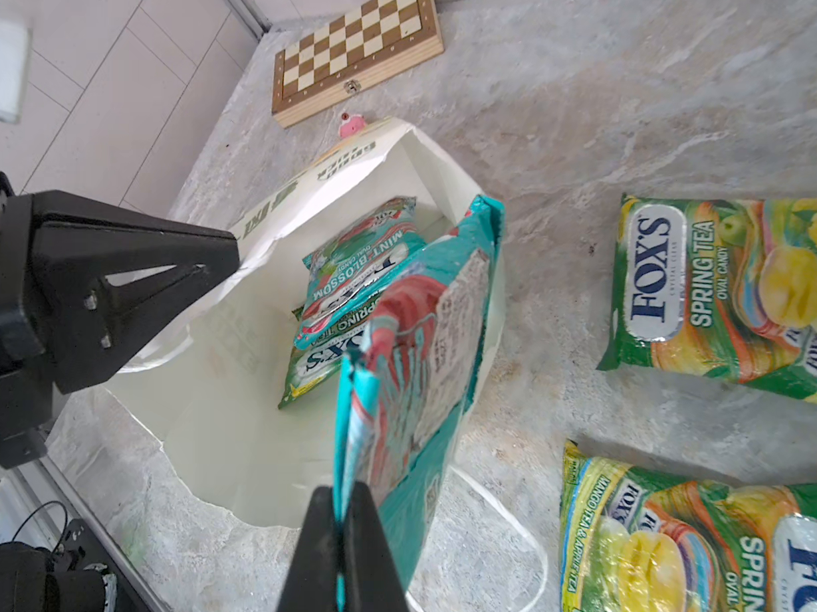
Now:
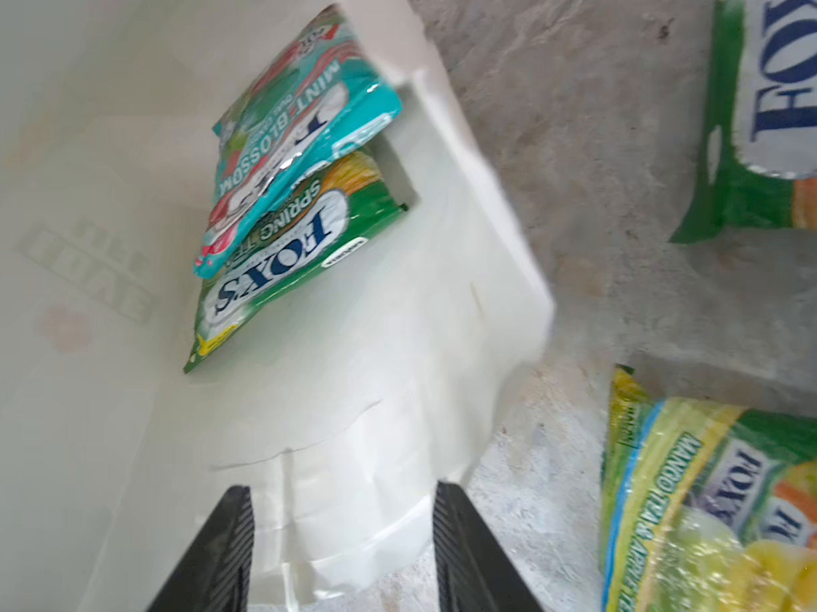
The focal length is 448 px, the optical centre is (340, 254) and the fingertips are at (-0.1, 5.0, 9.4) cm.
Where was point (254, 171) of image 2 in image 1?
[340, 287]
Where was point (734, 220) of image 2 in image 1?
[624, 360]
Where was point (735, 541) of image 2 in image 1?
[626, 533]
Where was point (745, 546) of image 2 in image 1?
[630, 535]
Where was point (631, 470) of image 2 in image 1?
[575, 498]
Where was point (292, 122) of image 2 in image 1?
[370, 261]
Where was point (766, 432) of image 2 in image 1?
[642, 476]
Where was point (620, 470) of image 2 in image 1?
[569, 499]
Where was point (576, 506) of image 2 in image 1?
[545, 532]
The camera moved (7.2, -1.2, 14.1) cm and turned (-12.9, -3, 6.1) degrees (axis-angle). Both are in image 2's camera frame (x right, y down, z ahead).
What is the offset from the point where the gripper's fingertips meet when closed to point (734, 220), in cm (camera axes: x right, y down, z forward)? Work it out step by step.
Match in image 1: (624, 360)
Lens distortion: small
Corrected for the turn = (624, 360) rotated by (12.9, 3, -6.1) degrees = (656, 227)
Shift in x = 656 − 734 = -78 px
Pixels from centre = 656 − 340 = 316 px
Depth = (focal length × move right − pixels from centre × move ahead) ÷ shift = (448 × 7.2 − 316 × 14.1) ÷ (-78) = (3225.6 − 4455.6) ÷ (-78) = -1230 ÷ (-78) = 15.8 cm
Right of the camera = (x − centre x) × depth ÷ focal length = (734 − 340) × 15.8 ÷ 448 = 13.9 cm
Down from the camera = (y − centre y) × depth ÷ focal length = (220 − 254) × 15.8 ÷ 448 = -1.2 cm
Offset = (right, down, depth) − fingertips = (13.9, -1.2, 15.8) − (-0.1, 5.0, 9.4) = (14.0, -6.2, 6.4) cm
Would the fingertips close on that exact spot? no
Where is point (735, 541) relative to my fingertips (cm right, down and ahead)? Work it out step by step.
Match in image 1: (626, 533)
Lens distortion: small, but non-square pixels can throw off triangulation
Depth by eye ≈ 14.1 cm
Right of the camera ≈ 12.5 cm
Down from the camera ≈ 8.4 cm
Offset = (right, down, depth) − fingertips = (12.5, 8.4, 14.1) − (-0.1, 5.0, 9.4) = (12.6, 3.4, 4.7) cm
Would the fingertips close on that exact spot? no
